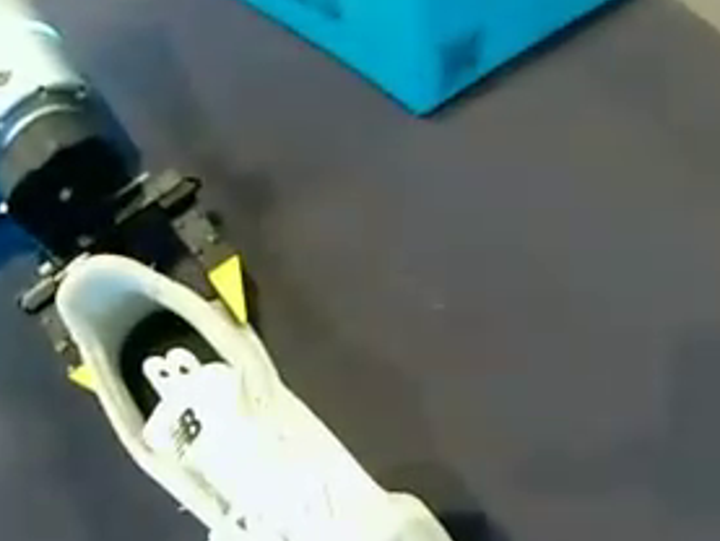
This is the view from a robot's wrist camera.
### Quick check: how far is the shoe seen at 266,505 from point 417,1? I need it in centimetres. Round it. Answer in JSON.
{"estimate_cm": 29}

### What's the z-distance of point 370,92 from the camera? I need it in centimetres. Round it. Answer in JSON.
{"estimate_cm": 41}

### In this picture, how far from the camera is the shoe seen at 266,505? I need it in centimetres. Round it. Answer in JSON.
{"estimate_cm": 21}

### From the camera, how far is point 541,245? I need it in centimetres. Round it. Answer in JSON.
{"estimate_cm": 34}

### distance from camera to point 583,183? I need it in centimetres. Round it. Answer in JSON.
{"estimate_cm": 36}

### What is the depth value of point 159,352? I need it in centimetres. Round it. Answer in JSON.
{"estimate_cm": 30}

